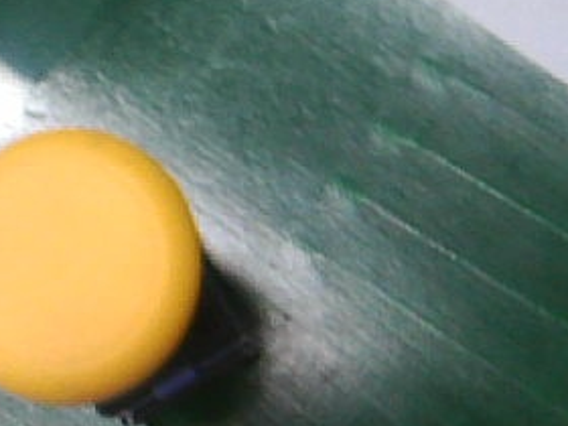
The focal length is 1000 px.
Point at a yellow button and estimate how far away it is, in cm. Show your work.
Position in the image: (65, 242)
Edges: (65, 130), (65, 402)
Apparent size = 402 − 130 = 272 px
True size ≈ 3.6 cm
Distance = focal length × true size / apparent size = 1000 × 3.6 / 272 = 13.2 cm
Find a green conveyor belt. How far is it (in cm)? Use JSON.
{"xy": [504, 293], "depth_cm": 20.3}
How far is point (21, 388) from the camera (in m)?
0.130
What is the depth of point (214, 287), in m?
0.205
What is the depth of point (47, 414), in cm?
21.2
